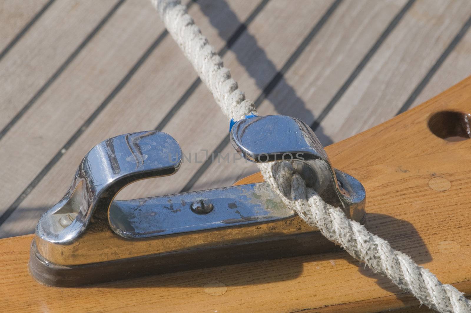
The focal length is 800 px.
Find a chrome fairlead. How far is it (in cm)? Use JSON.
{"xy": [182, 217], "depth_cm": 42.1}
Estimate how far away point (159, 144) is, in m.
0.40
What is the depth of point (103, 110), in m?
0.63
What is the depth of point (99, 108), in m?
0.63
